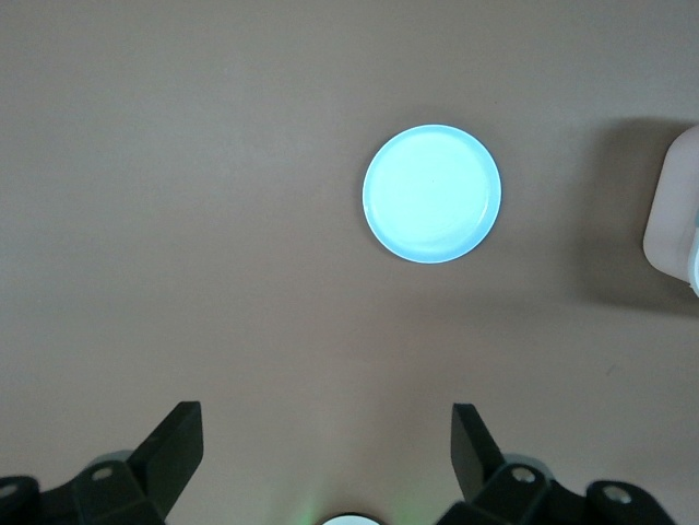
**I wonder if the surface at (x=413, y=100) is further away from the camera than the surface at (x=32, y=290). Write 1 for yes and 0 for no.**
0

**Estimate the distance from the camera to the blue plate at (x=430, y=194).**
0.586 m.

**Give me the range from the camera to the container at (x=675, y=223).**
Roughly 0.501 m.

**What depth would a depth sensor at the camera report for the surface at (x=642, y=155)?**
Somewhere near 0.562 m.

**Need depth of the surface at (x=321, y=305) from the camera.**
Approximately 0.633 m.

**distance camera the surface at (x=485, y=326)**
0.623 m, roughly.

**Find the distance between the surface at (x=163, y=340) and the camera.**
Estimated at 0.662 m.

